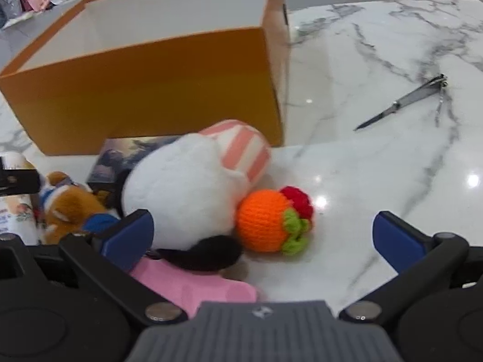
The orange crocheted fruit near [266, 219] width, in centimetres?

about 5.2 cm

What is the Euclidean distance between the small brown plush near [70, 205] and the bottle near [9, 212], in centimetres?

about 8.0 cm

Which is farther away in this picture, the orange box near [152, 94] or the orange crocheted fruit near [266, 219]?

the orange box

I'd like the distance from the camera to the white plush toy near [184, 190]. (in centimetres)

about 20.1 cm

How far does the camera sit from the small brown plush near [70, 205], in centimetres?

about 18.9 cm

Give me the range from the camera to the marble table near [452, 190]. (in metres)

about 0.239 m

